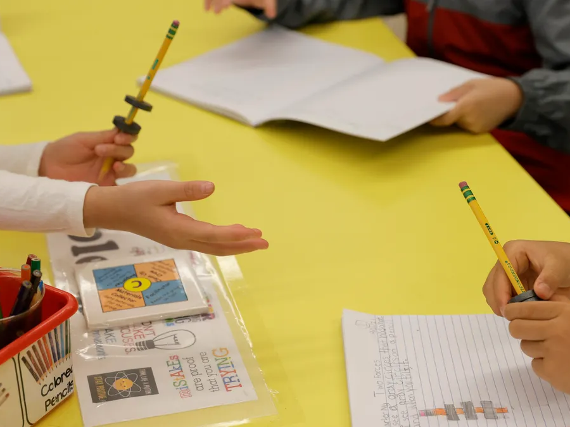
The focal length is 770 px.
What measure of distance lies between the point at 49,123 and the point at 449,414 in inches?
28.4

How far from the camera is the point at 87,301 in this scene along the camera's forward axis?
29.3 inches

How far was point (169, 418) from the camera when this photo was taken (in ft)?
2.04

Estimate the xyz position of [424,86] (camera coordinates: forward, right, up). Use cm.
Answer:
(113, 21, 19)

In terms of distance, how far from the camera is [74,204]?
2.48 feet

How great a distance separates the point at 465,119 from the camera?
1.08 m

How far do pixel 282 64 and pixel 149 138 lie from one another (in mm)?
287

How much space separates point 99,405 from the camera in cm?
63

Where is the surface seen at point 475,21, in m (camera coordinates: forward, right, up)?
(1.33, 0.33, 0.34)

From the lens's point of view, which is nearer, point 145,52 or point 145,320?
point 145,320

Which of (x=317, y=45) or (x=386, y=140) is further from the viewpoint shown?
(x=317, y=45)

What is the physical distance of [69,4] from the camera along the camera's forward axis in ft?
4.87

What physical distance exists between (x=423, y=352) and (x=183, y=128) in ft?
1.76

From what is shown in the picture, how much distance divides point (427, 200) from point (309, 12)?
1.86 feet

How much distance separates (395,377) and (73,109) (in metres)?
0.68

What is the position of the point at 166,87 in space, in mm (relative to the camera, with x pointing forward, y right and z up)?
(1169, -180, 192)

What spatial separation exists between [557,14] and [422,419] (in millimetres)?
799

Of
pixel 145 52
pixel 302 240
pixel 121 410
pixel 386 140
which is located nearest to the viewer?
pixel 121 410

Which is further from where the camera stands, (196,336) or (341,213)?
(341,213)

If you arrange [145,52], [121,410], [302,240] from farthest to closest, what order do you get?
[145,52] > [302,240] > [121,410]

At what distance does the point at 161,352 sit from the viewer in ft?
2.27

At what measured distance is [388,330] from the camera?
717mm

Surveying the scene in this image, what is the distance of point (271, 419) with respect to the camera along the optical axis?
24.7 inches
